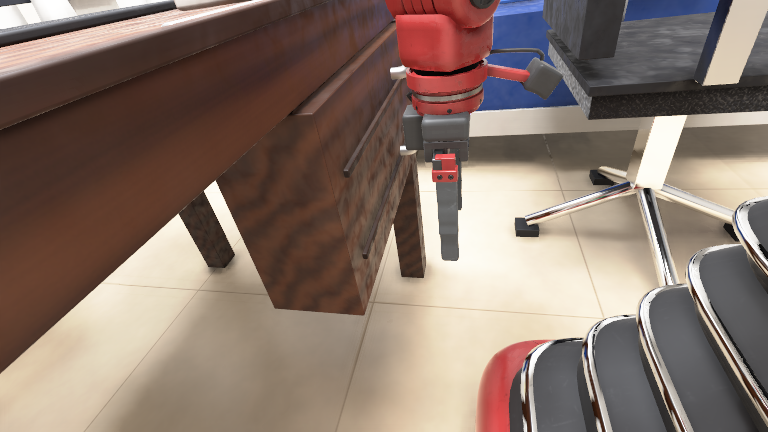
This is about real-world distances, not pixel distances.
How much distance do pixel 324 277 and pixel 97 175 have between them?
319mm

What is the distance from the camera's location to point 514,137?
180.6 centimetres

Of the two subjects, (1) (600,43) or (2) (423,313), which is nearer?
(1) (600,43)

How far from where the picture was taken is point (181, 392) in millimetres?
908

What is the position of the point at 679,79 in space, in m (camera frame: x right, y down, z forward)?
(0.521, -0.241, 0.644)

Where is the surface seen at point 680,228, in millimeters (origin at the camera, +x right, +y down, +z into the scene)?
(920, 39, 1134)

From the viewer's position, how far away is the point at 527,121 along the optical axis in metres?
1.38

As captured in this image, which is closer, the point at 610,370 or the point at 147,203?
the point at 147,203

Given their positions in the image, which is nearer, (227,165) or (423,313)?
(227,165)

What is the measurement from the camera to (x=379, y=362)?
0.90 metres

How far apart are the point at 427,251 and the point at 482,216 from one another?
267 millimetres

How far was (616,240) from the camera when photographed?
1.13m

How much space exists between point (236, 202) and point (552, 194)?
4.102ft

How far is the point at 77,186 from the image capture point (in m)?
0.15

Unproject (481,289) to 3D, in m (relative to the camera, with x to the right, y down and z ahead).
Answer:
(0.279, 0.210, 1.045)

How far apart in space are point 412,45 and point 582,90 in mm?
621

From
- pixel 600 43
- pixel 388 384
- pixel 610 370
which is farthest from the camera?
pixel 388 384

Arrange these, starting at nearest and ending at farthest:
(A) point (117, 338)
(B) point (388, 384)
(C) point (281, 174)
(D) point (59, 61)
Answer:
(D) point (59, 61) → (C) point (281, 174) → (B) point (388, 384) → (A) point (117, 338)

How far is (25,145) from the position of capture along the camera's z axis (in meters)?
0.13

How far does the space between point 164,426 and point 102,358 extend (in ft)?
1.16

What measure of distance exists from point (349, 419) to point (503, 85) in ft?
3.86

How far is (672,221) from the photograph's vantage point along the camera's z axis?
1164mm

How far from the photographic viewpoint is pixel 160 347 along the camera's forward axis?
40.70 inches
